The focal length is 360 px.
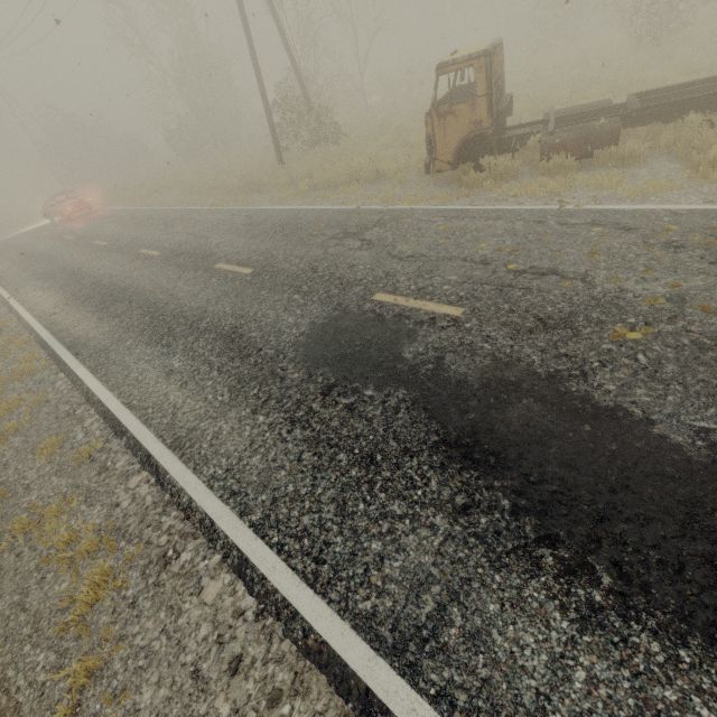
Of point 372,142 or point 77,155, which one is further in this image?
point 77,155

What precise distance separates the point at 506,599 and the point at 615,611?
24.8 inches

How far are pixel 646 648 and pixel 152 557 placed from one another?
13.3 feet

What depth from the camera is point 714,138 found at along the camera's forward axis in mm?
6469

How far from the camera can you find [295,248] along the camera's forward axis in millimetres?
8250

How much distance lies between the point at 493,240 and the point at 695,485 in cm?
460

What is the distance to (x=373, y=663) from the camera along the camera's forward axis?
2.41 m

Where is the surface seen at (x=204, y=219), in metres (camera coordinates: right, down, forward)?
(-5.59, -5.06, 13.00)

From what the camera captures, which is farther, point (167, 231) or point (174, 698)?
point (167, 231)

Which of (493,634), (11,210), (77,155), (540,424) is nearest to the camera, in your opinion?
(493,634)

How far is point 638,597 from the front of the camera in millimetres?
2250

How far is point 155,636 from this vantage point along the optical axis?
3057mm

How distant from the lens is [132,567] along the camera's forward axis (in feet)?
11.8

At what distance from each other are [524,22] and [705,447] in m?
33.7

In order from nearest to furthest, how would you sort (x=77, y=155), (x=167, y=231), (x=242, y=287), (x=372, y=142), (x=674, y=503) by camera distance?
(x=674, y=503) < (x=242, y=287) < (x=167, y=231) < (x=372, y=142) < (x=77, y=155)

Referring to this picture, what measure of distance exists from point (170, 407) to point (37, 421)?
3.02 metres

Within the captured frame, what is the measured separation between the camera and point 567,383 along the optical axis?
3.52 meters

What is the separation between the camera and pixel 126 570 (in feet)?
11.8

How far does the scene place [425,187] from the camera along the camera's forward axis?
9797 millimetres

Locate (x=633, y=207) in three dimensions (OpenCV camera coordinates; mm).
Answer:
(4501, -2466, 5867)

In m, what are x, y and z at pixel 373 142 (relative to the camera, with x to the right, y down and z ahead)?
(0.67, -9.53, 15.84)

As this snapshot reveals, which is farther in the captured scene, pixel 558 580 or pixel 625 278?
pixel 625 278

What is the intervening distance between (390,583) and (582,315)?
3.53 metres
